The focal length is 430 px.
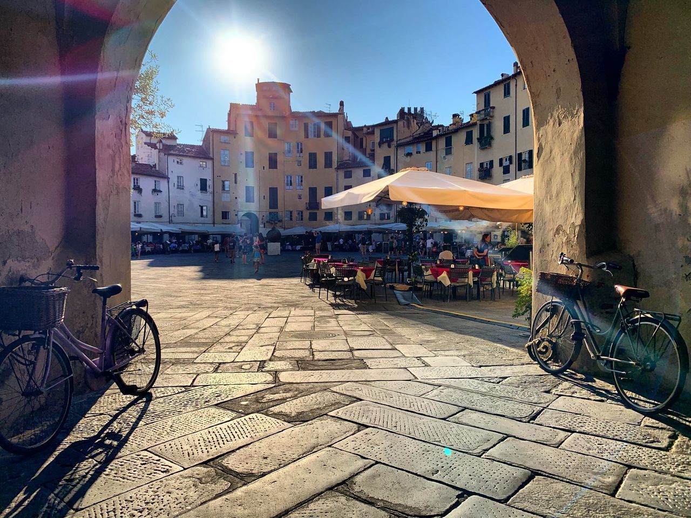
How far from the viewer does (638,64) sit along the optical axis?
3.70 m

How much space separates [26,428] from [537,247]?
4.67 meters

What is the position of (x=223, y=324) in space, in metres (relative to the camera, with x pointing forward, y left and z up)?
(6.61, 1.86, -0.99)

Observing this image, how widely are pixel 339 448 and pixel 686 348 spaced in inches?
92.6

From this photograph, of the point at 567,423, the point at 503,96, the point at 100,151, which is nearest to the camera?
the point at 567,423

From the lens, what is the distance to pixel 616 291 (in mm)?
3709

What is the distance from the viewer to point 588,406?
3.30 m

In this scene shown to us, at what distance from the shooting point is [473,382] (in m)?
3.81

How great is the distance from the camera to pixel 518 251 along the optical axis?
34.6 feet

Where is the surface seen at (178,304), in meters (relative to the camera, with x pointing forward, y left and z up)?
(8.69, 3.34, -0.91)

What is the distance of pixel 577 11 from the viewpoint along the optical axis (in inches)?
152

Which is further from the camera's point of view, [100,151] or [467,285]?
[467,285]

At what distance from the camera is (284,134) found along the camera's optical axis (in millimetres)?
46969

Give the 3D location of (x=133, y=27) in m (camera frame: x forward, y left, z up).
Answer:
(3.91, 1.91, 2.08)

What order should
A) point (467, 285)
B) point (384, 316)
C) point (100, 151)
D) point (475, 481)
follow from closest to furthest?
1. point (475, 481)
2. point (100, 151)
3. point (384, 316)
4. point (467, 285)

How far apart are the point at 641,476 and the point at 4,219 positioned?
13.5 ft

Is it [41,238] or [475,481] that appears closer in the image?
[475,481]

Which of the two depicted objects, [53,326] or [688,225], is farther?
[688,225]

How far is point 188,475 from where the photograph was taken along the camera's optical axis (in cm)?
229

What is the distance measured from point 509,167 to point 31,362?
30.7 m

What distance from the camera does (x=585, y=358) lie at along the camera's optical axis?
4.09 m

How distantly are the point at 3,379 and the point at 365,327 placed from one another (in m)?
4.46

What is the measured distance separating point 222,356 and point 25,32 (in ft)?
10.6
